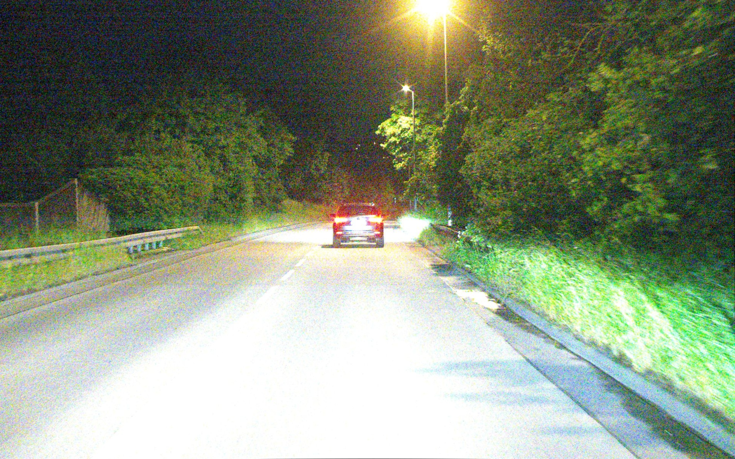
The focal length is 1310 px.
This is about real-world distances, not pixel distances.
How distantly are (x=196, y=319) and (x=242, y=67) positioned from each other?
5082 cm

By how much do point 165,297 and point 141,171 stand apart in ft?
63.7

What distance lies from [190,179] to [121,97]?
16791mm

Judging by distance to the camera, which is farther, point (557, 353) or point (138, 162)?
point (138, 162)

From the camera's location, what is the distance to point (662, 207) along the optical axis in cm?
1288

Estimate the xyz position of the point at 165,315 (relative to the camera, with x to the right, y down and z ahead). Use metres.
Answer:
(-2.82, 1.27, 18.50)

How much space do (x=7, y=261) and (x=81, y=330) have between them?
559 cm

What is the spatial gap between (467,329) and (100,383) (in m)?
6.13

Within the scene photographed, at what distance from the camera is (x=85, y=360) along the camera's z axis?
1320 cm

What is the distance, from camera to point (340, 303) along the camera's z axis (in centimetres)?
2040

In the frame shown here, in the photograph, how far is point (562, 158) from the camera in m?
19.2

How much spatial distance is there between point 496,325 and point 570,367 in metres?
4.47

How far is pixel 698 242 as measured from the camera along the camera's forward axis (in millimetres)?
11477

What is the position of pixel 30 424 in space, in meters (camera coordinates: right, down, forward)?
(-2.39, 1.42, 9.37)

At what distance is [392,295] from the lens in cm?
2216

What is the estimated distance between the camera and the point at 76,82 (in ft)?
159

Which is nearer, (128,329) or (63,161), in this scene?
(128,329)

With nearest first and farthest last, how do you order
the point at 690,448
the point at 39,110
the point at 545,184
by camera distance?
the point at 690,448 → the point at 545,184 → the point at 39,110

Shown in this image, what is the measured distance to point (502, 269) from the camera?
21883mm

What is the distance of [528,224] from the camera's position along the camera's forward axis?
18.2 m

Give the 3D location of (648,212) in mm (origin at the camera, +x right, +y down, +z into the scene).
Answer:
(2868, -130, 13261)

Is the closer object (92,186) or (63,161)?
(92,186)

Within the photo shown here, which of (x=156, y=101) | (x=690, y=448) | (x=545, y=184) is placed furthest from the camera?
(x=156, y=101)
